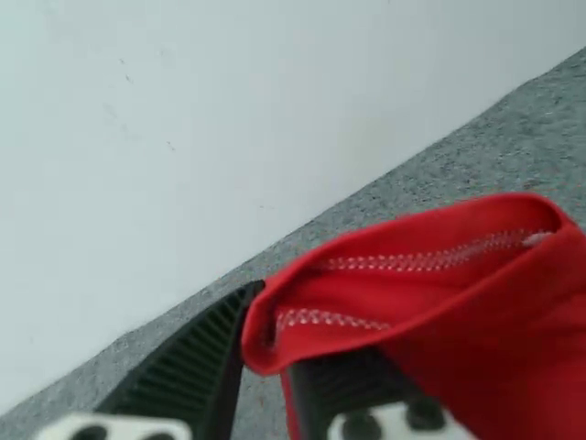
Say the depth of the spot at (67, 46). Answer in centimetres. Its depth is about 25.5 centimetres.
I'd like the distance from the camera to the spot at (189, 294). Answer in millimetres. That's 382 millimetres.
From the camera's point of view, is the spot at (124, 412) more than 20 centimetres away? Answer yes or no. no
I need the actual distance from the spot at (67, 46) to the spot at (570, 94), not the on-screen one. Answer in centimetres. Close to 38.4 centimetres.
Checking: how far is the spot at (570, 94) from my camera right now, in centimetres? About 34.7 centimetres from the camera.
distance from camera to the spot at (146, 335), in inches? Depth: 14.6 inches.
